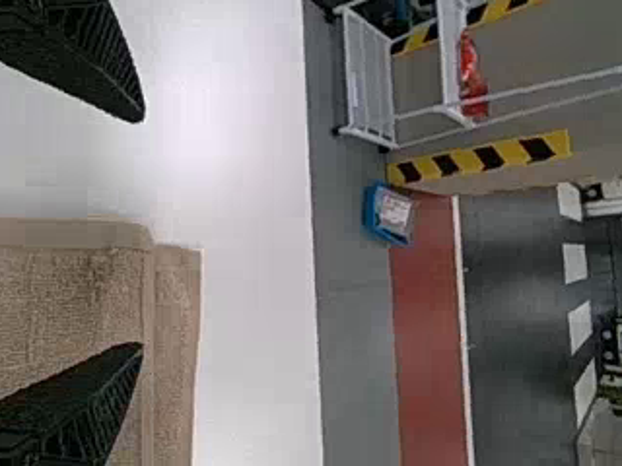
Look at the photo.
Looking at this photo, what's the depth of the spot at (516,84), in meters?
Approx. 1.70 meters.
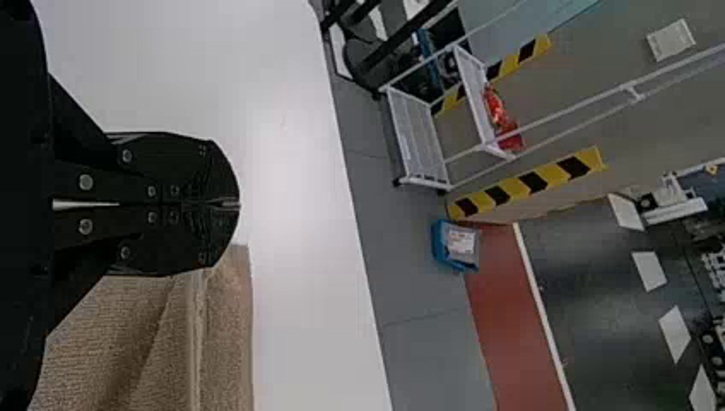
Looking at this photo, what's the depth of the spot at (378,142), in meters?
Approx. 1.89 meters.
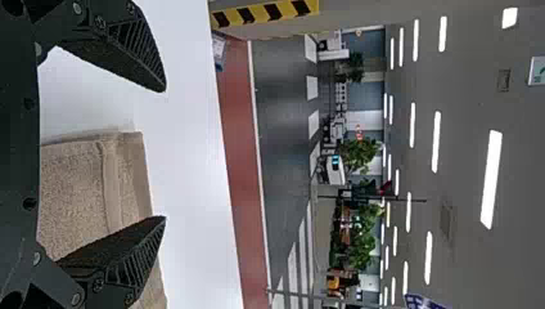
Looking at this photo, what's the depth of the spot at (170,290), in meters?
Approx. 0.31 meters.
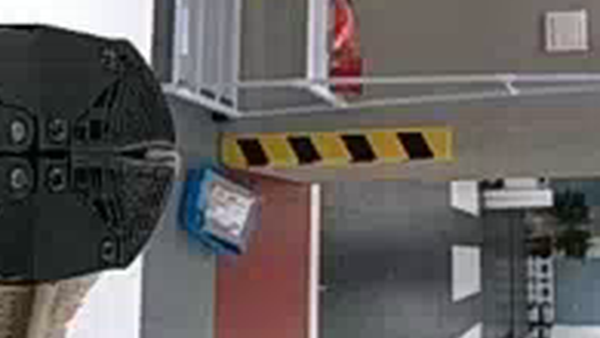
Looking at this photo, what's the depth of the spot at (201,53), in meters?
Approx. 2.11 meters.
